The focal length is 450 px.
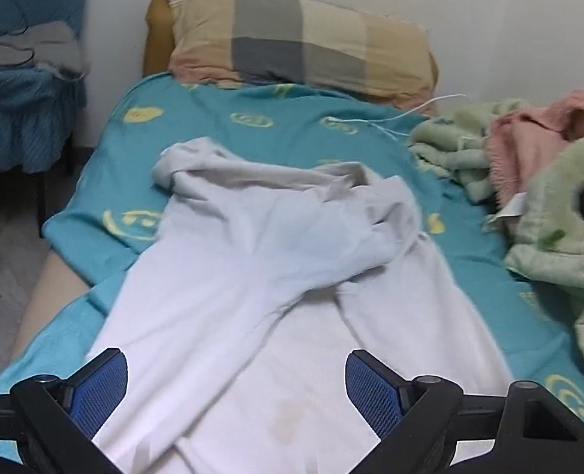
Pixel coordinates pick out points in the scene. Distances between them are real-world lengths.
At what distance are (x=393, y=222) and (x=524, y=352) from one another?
0.20 m

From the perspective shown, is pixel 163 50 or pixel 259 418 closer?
pixel 259 418

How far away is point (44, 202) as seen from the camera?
0.97 meters

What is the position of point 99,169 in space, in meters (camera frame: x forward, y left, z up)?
(0.557, 0.255, 0.092)

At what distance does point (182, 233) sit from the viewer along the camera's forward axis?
40.0 centimetres

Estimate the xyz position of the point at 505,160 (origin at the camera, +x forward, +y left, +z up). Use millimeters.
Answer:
(690, -363, 129)

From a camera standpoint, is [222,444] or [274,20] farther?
[274,20]

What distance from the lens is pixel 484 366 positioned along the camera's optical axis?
0.34 meters

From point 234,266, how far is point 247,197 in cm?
12.1

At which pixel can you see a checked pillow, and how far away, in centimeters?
(306, 42), 101.1 centimeters

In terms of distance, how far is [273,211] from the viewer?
17.81 inches

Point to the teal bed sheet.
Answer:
[234,108]

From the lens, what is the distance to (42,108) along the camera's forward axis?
0.84 metres

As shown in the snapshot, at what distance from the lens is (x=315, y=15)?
104.4 centimetres

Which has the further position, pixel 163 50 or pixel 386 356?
pixel 163 50

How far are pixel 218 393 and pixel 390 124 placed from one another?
821 millimetres

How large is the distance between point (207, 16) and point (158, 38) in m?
0.15

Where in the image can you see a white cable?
(413, 110)

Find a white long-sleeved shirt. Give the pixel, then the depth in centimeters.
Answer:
(264, 252), 40.7 centimeters

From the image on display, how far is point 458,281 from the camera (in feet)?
1.58

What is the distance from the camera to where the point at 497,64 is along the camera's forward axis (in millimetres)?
1362
